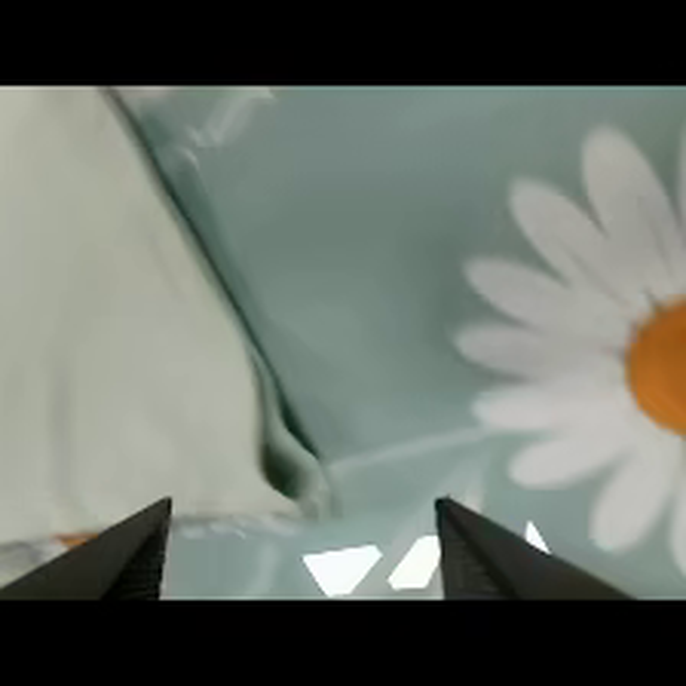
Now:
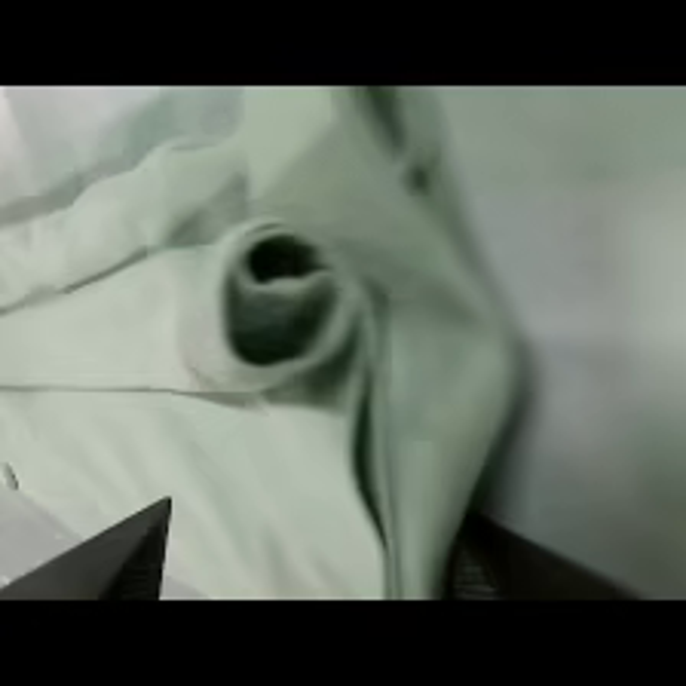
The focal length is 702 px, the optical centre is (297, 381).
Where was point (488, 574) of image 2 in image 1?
on the gripper
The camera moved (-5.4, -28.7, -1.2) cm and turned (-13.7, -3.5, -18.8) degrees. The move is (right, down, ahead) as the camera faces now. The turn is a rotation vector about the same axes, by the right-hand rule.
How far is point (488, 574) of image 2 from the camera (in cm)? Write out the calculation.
Same point in image 1: it moves with the camera, so can't triangulate
Depth by eye ≈ 15.7 cm
